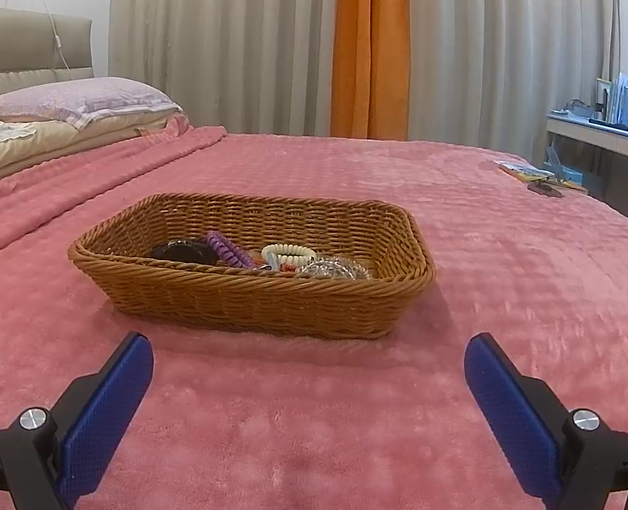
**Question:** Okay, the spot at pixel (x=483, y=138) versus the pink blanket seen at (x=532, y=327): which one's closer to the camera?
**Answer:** the pink blanket seen at (x=532, y=327)

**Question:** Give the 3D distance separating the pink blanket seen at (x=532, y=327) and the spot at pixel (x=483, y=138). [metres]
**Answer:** 1.98 meters

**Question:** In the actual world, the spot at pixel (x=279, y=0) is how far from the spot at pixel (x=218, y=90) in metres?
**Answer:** 0.62 meters

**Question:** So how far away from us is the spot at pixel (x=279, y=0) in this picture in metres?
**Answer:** 1.75 meters

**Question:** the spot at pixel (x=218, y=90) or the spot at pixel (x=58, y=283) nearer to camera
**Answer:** the spot at pixel (x=58, y=283)

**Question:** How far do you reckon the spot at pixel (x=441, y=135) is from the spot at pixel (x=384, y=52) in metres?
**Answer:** 0.56 meters

